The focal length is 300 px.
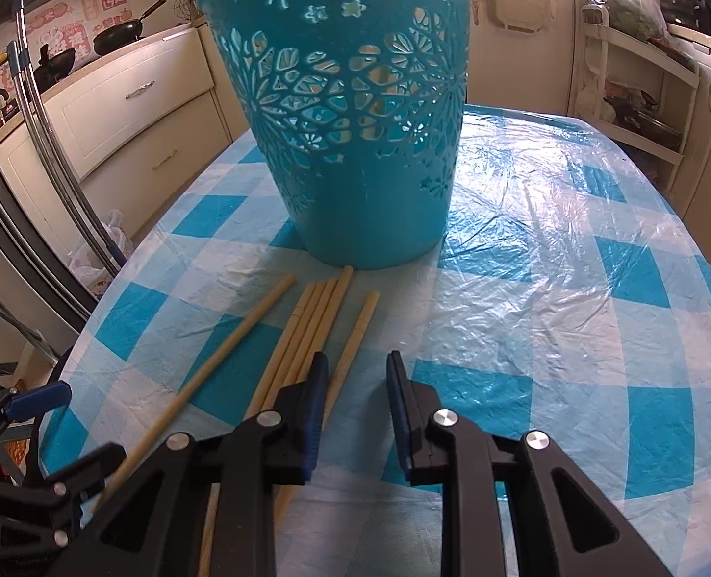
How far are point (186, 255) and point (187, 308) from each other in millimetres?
56

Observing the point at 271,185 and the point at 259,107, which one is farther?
the point at 271,185

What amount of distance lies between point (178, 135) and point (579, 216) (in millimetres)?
1378

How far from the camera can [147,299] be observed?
0.595ft

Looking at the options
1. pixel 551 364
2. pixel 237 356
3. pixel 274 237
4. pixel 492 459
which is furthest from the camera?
pixel 274 237

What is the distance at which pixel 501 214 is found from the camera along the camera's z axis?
0.18 m

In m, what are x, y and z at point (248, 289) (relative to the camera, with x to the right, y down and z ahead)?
(-0.064, 0.000, 0.174)

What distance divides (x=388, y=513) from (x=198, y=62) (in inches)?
59.86

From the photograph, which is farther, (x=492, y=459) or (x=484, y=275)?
(x=484, y=275)

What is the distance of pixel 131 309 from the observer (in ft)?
0.58

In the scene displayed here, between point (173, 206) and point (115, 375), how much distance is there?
18.5 cm

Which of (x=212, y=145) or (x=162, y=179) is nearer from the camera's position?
(x=162, y=179)

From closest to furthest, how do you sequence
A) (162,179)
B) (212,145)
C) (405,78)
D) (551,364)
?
(405,78), (551,364), (162,179), (212,145)

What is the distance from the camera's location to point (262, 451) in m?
0.07

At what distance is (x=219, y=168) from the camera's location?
29.3 centimetres

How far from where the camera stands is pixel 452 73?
9.4 cm

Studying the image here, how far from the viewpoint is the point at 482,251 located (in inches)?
6.56

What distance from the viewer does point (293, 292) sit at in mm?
167

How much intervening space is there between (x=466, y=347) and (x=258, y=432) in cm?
9.8

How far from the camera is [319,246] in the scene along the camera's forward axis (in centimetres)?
16.7

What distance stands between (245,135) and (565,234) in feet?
1.24

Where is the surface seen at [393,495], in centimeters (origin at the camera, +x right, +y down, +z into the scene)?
(1.4, 7.8, 9.4)

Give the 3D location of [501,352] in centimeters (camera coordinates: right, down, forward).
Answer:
(6.7, 3.0, 12.5)
